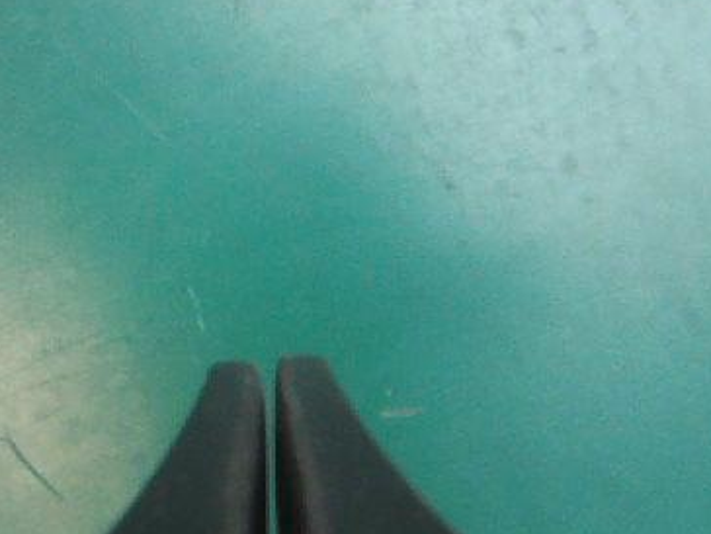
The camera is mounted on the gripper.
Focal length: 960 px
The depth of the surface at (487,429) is 0.22 m.
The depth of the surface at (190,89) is 0.21 m.
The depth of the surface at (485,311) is 0.22 m.
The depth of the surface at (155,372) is 0.22 m.
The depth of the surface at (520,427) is 0.22 m.
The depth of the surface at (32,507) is 0.22 m.
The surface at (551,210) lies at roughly 0.21 m from the camera.
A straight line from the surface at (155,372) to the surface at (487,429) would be 0.07 m long.
